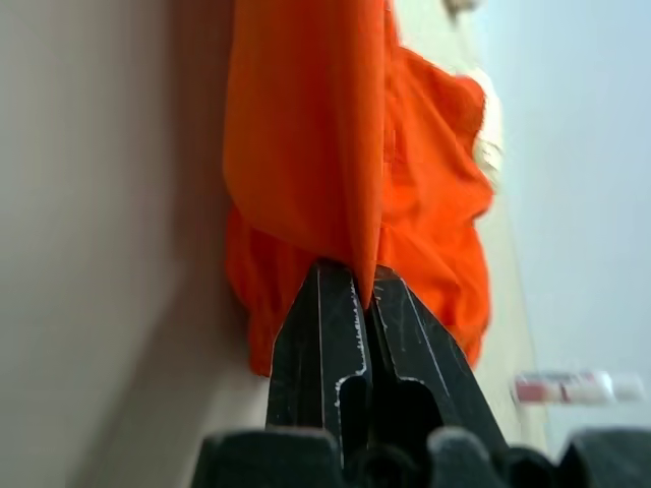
Query: The spot at pixel (206,473) and the spot at pixel (369,123): which of them is farther from the lens?
Result: spot at pixel (369,123)
Query: The spot at pixel (260,257) and the spot at pixel (352,186): which of them is farther from the lens?
Result: spot at pixel (260,257)
Query: How far from the camera would you say the spot at pixel (284,360) is (m)?
Result: 0.062
Query: Is the spot at pixel (364,328) out past 0.05 m from the camera?
Result: yes
Query: From where this photo was taken, how far away is the spot at pixel (403,356) (m)?
Result: 0.061
Query: Quick check: how far is the spot at pixel (369,123) from the spot at pixel (364,328) (m)?
Result: 0.037
